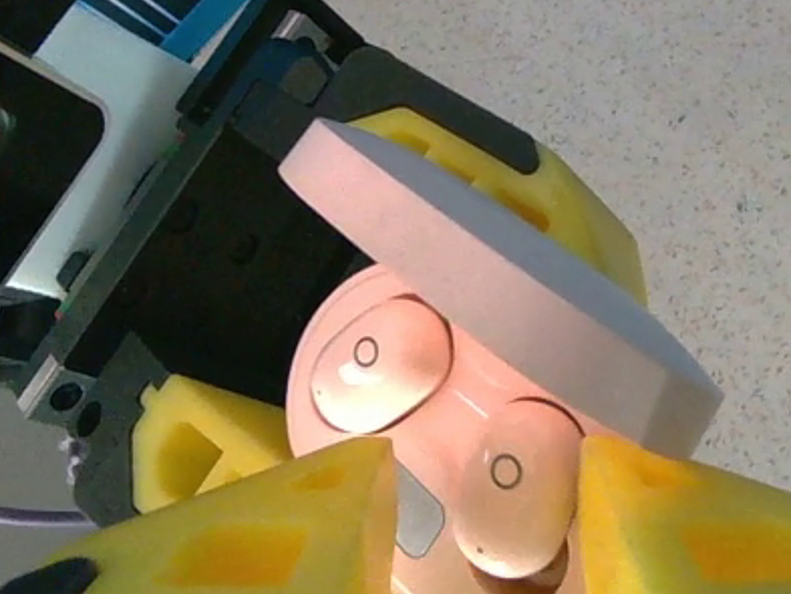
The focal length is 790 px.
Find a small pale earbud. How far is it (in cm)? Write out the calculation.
Position in the image: (516, 502)
Endpoints: (496, 574), (543, 403)
Apparent size = √((543 − 496)² + (574 − 403)²) = 177 px
True size ≈ 2.1 cm
Distance = focal length × true size / apparent size = 790 × 2.1 / 177 = 9.4 cm
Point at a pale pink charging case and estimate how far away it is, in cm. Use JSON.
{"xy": [476, 317], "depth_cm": 7.6}
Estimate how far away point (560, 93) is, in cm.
48.7
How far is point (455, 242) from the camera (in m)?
0.078
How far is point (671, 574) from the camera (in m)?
0.061
